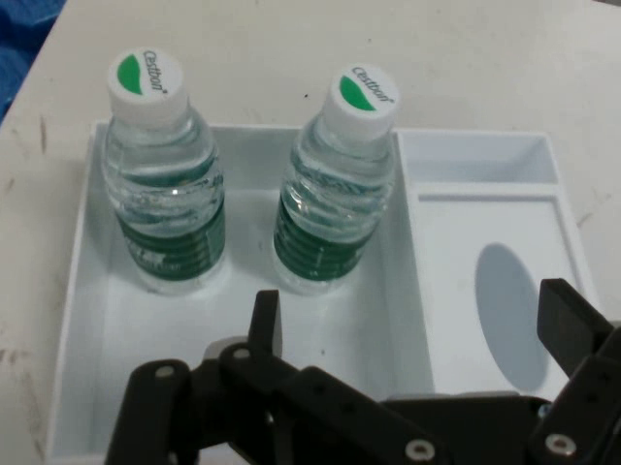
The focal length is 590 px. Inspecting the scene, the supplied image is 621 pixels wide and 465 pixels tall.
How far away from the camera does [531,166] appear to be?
0.401m

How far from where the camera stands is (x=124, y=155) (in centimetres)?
27.5

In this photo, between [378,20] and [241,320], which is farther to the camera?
[378,20]

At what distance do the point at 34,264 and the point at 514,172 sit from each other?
33.7 centimetres

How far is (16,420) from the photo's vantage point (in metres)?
0.358

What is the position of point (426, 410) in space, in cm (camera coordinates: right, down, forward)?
(2.3, 3.5, 11.5)

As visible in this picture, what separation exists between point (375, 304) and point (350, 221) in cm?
12.3

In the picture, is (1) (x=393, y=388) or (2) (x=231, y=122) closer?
(1) (x=393, y=388)

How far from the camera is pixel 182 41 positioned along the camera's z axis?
0.529m

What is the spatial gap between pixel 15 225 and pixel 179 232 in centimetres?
16.9

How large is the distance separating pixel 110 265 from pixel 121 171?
136mm

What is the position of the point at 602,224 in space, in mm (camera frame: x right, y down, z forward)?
(236, -6, 481)

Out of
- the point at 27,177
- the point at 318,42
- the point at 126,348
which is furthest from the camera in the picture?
the point at 318,42

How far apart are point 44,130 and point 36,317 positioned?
0.511ft

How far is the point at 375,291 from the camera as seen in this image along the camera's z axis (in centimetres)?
41.3

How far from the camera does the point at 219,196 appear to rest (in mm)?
326

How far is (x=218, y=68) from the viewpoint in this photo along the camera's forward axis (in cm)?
51.7

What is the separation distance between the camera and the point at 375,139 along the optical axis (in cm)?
26.6

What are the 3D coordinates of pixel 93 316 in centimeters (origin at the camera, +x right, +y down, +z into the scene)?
(-13.4, 5.2, 36.5)

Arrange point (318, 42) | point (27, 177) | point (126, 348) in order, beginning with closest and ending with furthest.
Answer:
point (126, 348)
point (27, 177)
point (318, 42)

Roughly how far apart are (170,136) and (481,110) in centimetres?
33.3

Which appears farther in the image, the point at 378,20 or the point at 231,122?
the point at 378,20

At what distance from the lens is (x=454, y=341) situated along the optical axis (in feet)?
1.096
